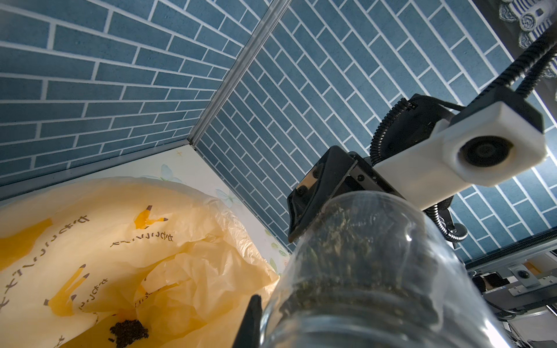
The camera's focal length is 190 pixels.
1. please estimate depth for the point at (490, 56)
Roughly 503 mm from the viewpoint.
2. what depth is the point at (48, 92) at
The point at (48, 92) sits about 302 mm away.
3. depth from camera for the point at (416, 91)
570 mm, roughly.
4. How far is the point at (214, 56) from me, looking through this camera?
Depth: 550 mm.
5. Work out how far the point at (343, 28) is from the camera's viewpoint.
Its depth is about 569 mm.
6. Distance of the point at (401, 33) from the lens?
Maybe 537 mm.
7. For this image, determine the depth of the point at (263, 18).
Depth: 595 mm.
